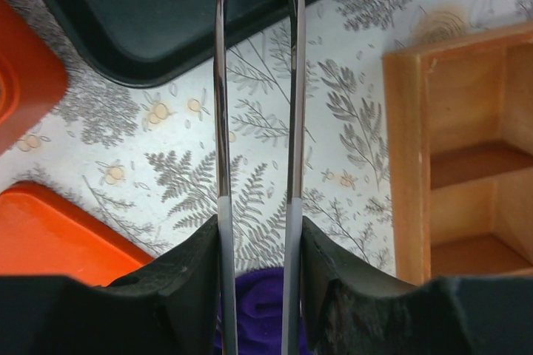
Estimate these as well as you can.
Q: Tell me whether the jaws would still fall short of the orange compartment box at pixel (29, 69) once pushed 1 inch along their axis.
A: Yes.
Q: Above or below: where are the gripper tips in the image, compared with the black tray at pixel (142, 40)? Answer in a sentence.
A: In the image, the gripper tips are below the black tray at pixel (142, 40).
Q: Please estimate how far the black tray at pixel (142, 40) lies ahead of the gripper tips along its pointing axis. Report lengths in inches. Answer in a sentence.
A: Only counting the approach direction, the black tray is forward of the fingertip plane by 4.8 inches.
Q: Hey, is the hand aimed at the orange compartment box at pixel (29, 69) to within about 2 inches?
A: No.
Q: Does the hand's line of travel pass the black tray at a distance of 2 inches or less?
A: No.
